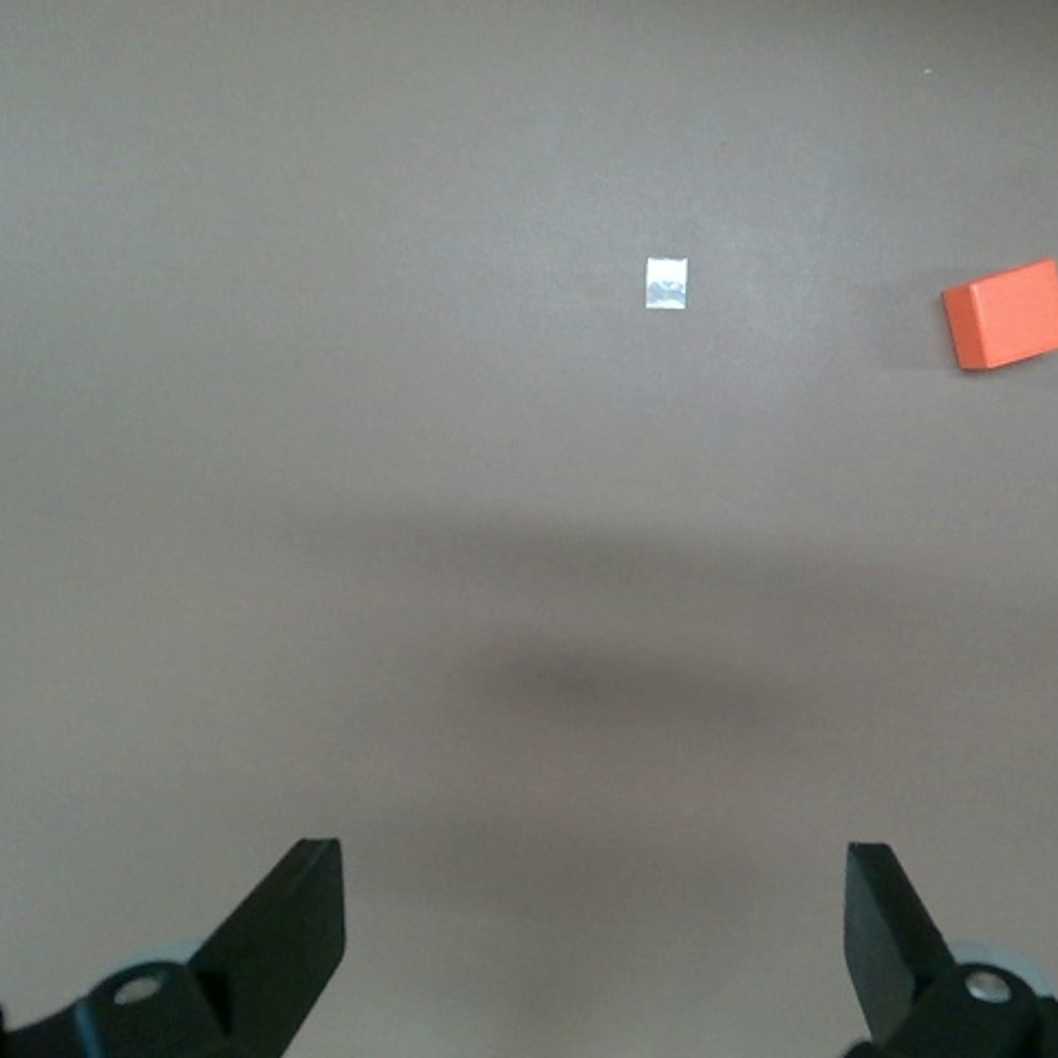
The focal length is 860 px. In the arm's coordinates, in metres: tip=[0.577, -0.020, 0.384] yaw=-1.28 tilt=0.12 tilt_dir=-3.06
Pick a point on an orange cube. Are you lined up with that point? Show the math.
Orange cube: pixel (1006, 316)
Going straight down, the gripper lands at: (648, 511)
Error right in the image ≈ 0.202 m
Error up in the image ≈ 0.114 m
Image right, in the arm's axes = (cos(yaw), sin(yaw)) = (cos(-1.28), sin(-1.28)) = (0.287, -0.958)
Image up, in the arm's axes = (-sin(yaw), cos(yaw)) = (0.958, 0.287)
Move = error right × image right + error up × image up = 0.202 × (0.287, -0.958) + 0.114 × (0.958, 0.287) = (0.167, -0.161) m
Goal = tip + move = (0.577, -0.020) + (0.167, -0.161) = (0.744, -0.181) m
Distance to move = √(0.167² + (-0.161)²) = 0.232 m
Lined up (within 0.02 m)? 0.232 ≥ 0.02, so no
